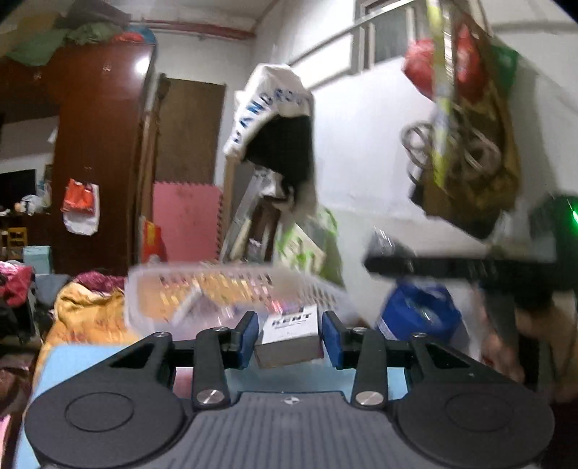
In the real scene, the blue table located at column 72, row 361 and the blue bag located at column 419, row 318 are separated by 80.5 cm, point to point.
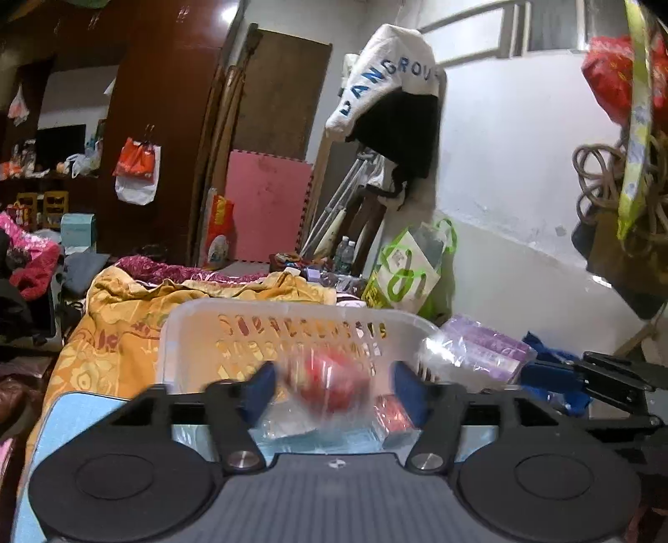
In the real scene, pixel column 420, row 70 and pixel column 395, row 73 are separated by 22.1 cm, point to point.
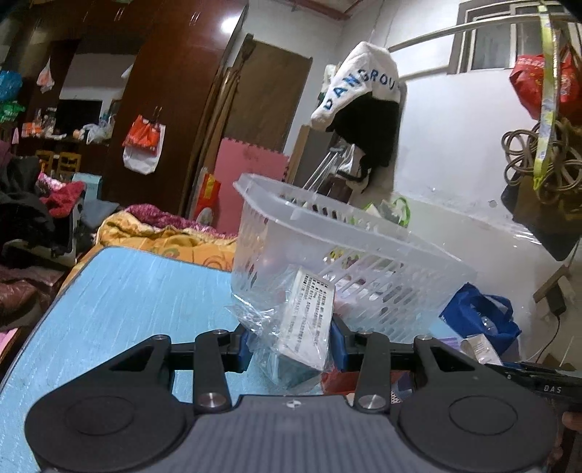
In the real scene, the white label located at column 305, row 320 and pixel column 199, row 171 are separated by 247.2 cm, point to point.
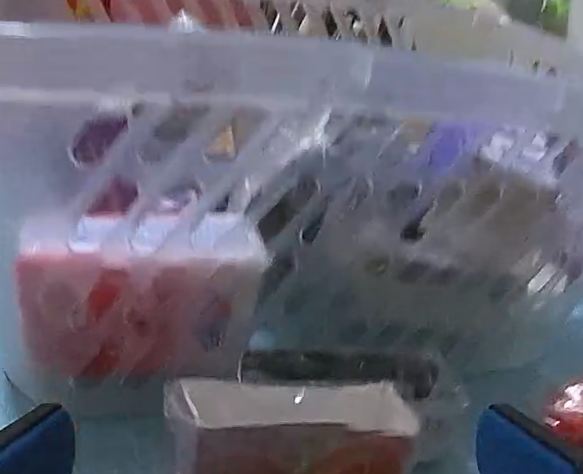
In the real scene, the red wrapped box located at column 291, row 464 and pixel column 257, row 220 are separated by 6.6 cm, point to point.
